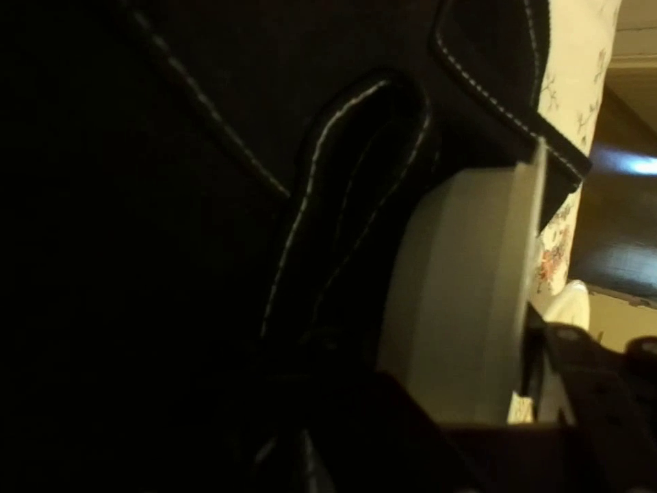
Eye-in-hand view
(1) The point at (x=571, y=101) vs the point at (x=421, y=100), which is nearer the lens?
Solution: The point at (x=421, y=100)
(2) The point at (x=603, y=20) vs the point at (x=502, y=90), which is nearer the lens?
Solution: The point at (x=502, y=90)
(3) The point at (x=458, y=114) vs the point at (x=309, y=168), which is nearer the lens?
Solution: The point at (x=309, y=168)
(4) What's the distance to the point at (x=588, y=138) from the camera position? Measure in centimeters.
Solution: 28 cm
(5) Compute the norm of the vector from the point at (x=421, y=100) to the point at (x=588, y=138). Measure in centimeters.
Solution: 19 cm
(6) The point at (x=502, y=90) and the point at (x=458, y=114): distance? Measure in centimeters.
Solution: 2 cm
